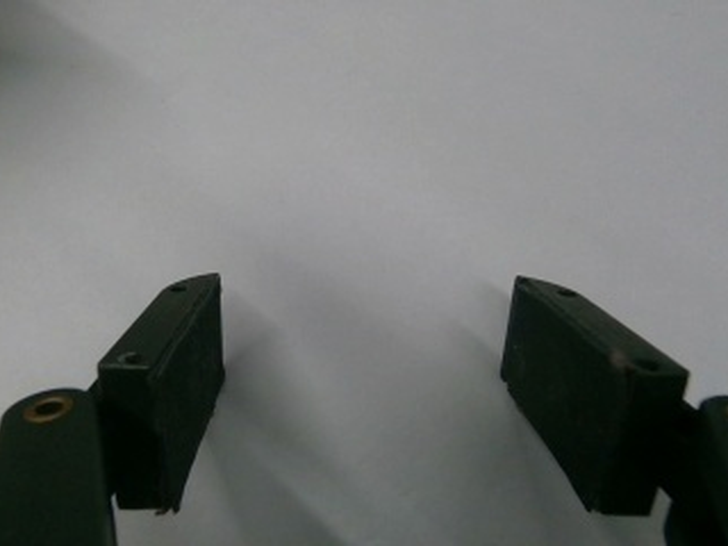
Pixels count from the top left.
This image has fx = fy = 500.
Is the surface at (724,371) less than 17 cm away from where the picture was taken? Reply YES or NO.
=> YES
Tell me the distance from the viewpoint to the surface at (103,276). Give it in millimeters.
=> 112 mm or so.
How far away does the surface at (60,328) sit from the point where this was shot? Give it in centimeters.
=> Looks like 10.5 cm.
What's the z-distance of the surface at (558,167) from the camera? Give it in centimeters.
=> The depth is 14.2 cm.
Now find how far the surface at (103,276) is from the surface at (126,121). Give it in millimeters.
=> Best guess: 53 mm.
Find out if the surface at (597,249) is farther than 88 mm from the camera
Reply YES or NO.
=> YES
